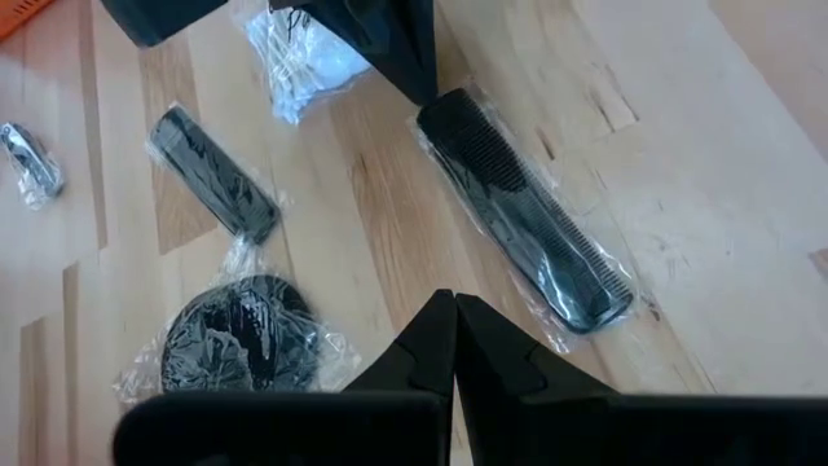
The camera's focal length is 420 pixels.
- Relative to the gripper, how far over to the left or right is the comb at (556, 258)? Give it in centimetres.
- Close to 4.8 centimetres right.
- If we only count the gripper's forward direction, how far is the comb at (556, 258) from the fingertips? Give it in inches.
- 2.5 inches along the approach axis.
